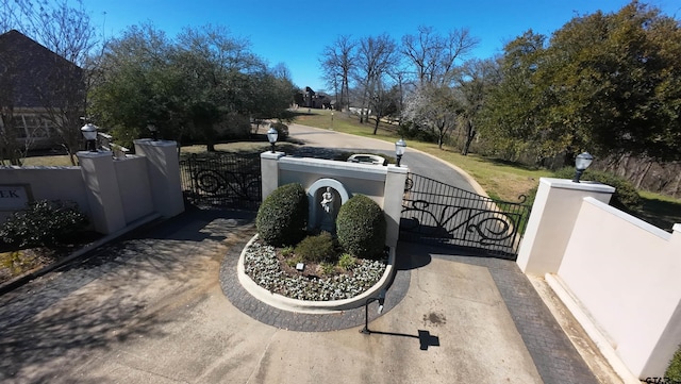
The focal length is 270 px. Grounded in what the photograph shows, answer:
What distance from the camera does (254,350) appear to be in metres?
4.09

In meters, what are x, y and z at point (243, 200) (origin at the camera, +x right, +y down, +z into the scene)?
(-3.50, 0.31, 9.65)

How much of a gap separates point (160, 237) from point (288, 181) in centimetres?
380

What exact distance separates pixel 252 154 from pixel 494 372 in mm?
17107

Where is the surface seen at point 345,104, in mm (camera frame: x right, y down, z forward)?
(1003, -18282, 56312)

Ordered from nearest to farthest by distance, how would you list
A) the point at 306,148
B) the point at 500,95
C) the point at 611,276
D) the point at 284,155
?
the point at 611,276 → the point at 284,155 → the point at 500,95 → the point at 306,148

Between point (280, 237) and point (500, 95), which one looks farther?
point (500, 95)

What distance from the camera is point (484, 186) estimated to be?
1325cm

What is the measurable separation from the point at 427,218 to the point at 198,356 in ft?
24.5

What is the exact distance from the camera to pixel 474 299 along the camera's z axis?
553 cm

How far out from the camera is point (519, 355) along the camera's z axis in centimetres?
430

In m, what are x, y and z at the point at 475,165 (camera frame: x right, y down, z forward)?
(9.42, -1.86, 18.81)

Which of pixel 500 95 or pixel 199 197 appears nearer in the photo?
pixel 199 197

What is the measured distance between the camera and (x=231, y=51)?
581 inches

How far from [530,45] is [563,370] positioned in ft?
58.4

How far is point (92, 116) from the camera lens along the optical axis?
1157 centimetres

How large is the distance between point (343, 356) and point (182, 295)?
332 centimetres

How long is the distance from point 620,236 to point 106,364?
8.29 m

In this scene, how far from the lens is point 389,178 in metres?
6.32

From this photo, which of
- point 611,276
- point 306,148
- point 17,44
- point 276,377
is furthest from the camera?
point 306,148

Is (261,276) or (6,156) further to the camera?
(6,156)

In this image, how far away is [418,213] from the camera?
962 cm

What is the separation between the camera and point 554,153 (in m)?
11.2
